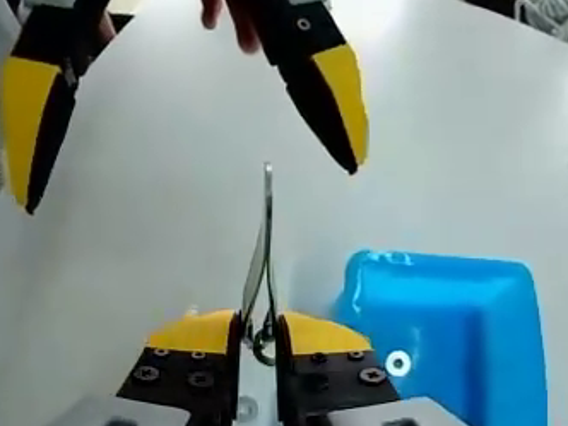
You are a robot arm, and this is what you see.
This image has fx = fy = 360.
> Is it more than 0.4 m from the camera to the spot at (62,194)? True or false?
False
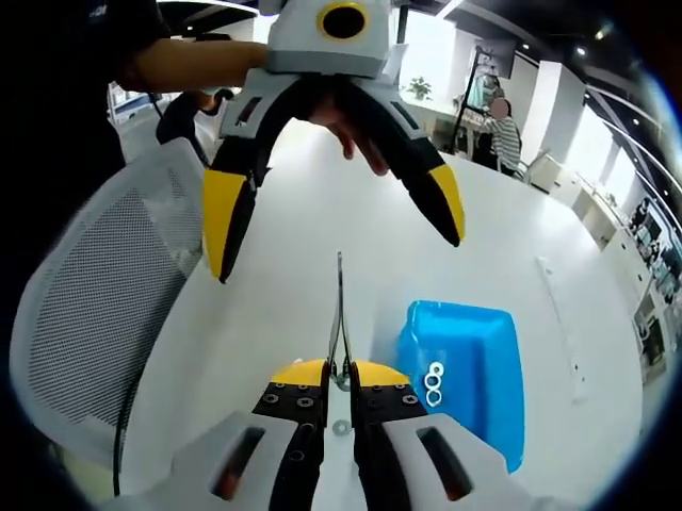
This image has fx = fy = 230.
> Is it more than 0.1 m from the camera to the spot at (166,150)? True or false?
True
